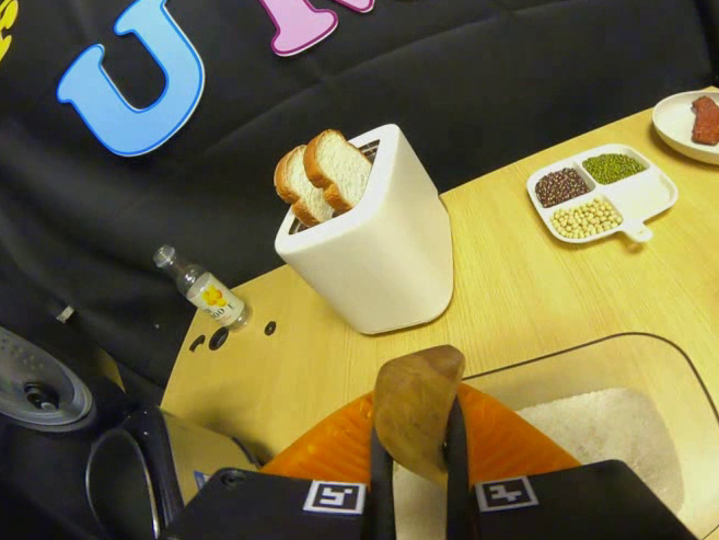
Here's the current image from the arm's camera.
From the camera, how far is the spot seen at 414,414? -> 9.8 cm
How far off is the small bottle seen at 206,288 from whoever took this picture? -> 50.9 cm
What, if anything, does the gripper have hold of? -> It is holding a lumpy, yellowish-brown object between its fingers.
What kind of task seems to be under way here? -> Picking up and moving an object
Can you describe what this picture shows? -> A gripper holds a brownish lump over a light wooden table with a white toaster, a small bottle and dishes of food, in front of a black cloth with colorful letters.
Give the depth of the toaster seen at 375,238 relative to the camera. -> 28.3 cm
